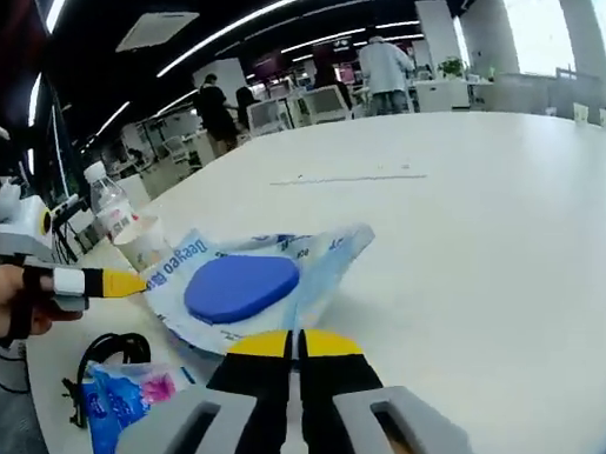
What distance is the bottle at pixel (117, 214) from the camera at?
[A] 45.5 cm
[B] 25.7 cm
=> B
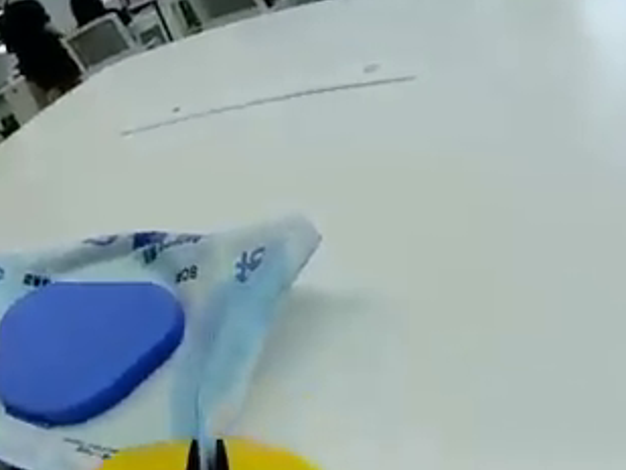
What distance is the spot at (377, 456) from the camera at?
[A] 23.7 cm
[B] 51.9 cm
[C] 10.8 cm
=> C
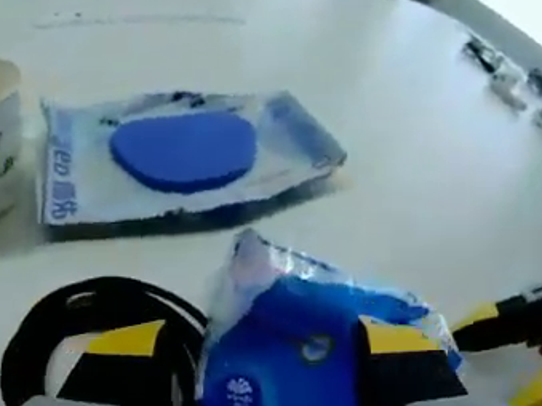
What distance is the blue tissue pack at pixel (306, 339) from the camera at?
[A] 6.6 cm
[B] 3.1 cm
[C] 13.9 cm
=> C
